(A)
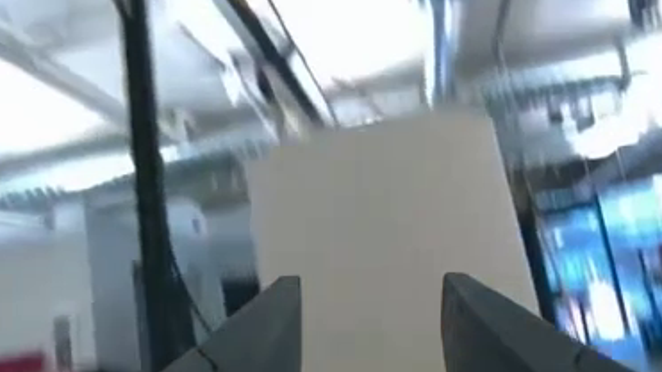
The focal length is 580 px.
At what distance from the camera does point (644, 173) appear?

Somewhere near 514 cm.

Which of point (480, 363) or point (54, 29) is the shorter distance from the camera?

That's point (480, 363).

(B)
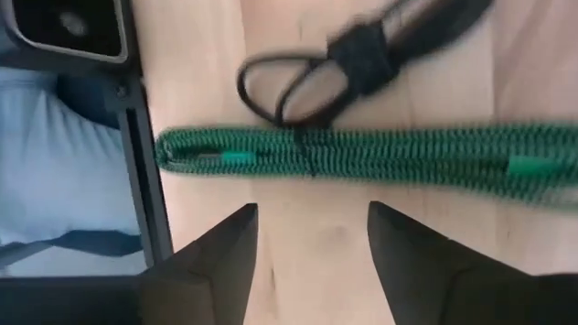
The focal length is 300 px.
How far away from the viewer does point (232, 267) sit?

The depth is 7 cm.

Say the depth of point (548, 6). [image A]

About 415 cm.

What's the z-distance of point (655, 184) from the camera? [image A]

507 cm from the camera.

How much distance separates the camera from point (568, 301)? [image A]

Around 518 cm.

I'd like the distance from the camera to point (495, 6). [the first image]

405 cm.

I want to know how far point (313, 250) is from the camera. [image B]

I'd estimate 13 cm.

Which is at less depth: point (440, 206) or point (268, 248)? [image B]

That would be point (440, 206).

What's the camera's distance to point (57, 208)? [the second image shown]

About 45 cm.

